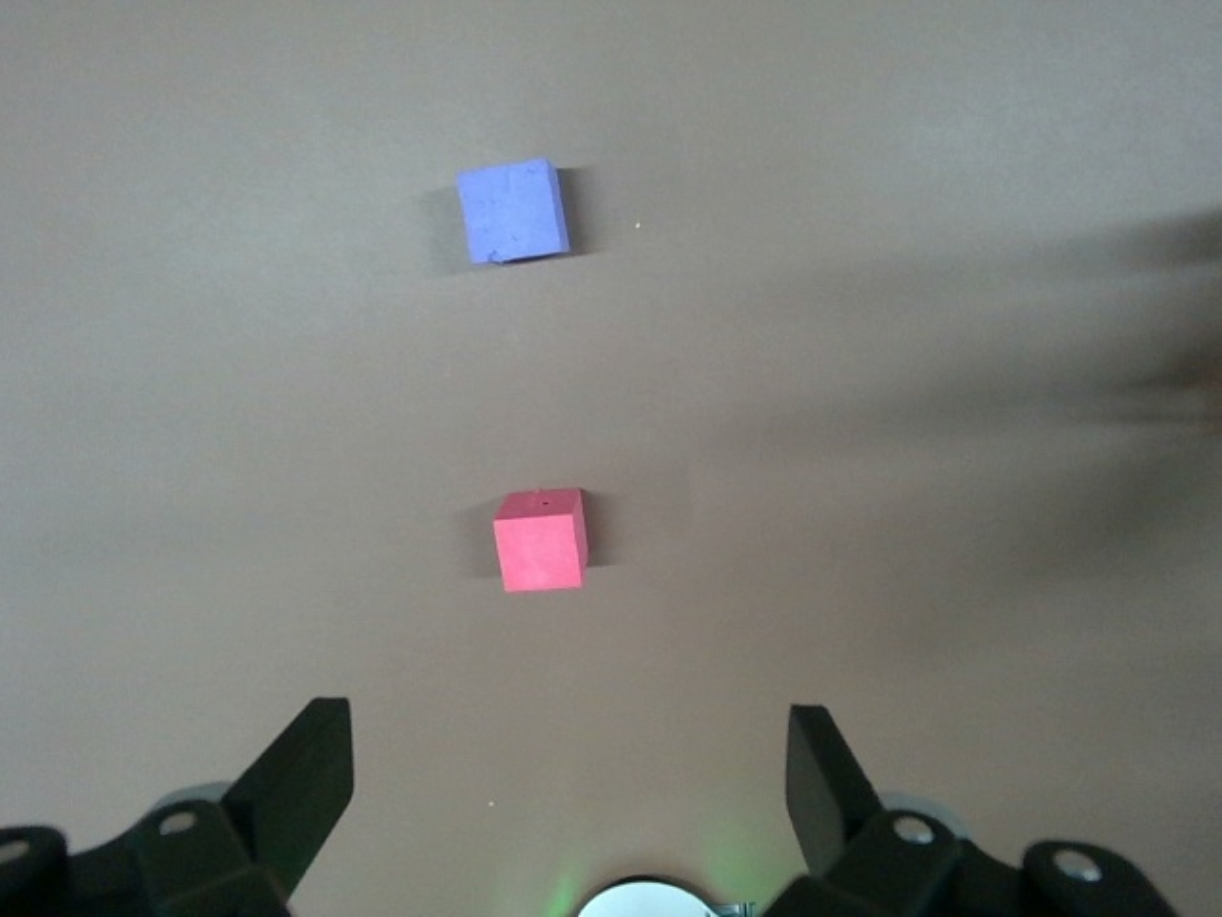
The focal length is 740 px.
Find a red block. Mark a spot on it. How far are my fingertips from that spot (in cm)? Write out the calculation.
Where the fingertips would meet: pixel (570, 746), depth ~ 16.4 cm
Red block: pixel (543, 543), depth ~ 55.1 cm
Forward = object depth - fingertip depth = 55.1 - 16.4 = 38.7 cm
Right of the fingertips ~ -4.4 cm
Down from the fingertips ~ -0.5 cm
Straight-line distance = sqrt(forward**2 + right**2 + down**2) = sqrt(38.7**2 + (-4.4)**2 + (-0.5)**2) = 39.0 cm
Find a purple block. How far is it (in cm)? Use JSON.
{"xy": [512, 213], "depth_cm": 48.5}
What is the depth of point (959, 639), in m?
0.62
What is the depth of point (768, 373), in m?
0.57
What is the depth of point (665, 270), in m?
0.55
